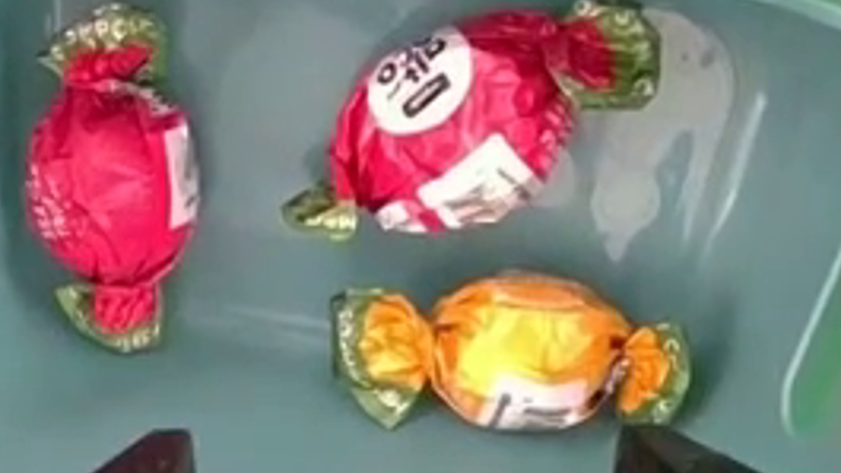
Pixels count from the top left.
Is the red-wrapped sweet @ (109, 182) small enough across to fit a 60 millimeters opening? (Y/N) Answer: Y
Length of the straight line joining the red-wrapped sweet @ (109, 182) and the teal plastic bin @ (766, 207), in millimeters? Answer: 114 millimeters
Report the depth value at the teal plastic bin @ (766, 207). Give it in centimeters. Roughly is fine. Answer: 18 centimeters
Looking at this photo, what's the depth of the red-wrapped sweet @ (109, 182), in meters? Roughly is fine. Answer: 0.18 meters
